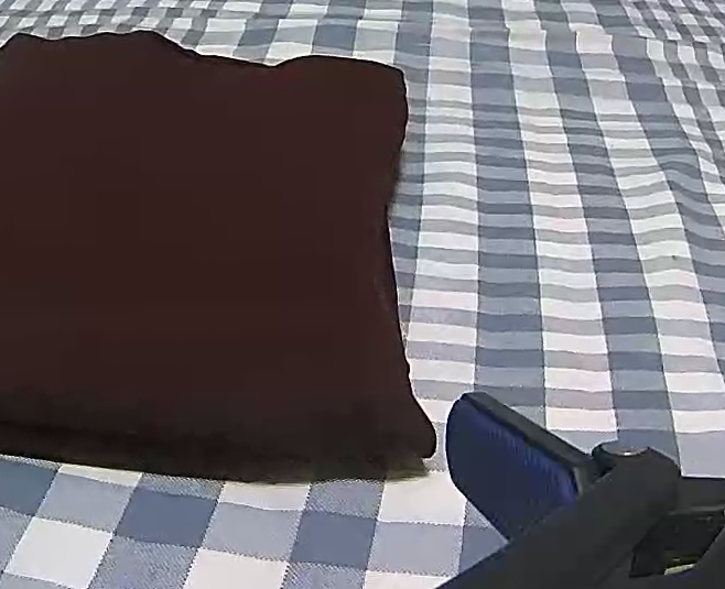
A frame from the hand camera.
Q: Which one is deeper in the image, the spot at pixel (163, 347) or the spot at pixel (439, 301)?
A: The spot at pixel (439, 301) is more distant.
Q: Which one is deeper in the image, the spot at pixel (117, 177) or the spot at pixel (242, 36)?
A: The spot at pixel (242, 36) is more distant.
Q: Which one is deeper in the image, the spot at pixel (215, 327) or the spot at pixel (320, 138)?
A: The spot at pixel (320, 138) is more distant.
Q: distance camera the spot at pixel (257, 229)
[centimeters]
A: The depth is 38.8 cm.
